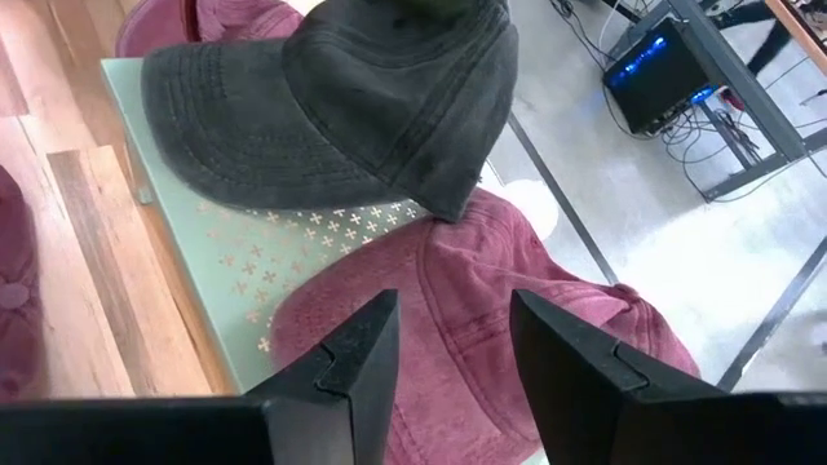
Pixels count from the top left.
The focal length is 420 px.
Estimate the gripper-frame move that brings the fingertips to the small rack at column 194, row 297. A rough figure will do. Left 13 cm, then down 5 cm, then forward 9 cm
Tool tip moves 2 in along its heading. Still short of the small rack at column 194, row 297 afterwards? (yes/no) Yes
